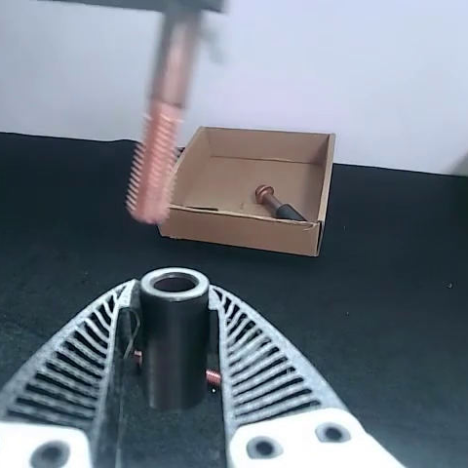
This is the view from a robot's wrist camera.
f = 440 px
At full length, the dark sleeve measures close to 4 cm.
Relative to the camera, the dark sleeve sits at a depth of 12 cm.
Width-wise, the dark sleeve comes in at 2 cm.
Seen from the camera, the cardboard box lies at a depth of 50 cm.
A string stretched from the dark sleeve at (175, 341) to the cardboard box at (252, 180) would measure 40 cm.
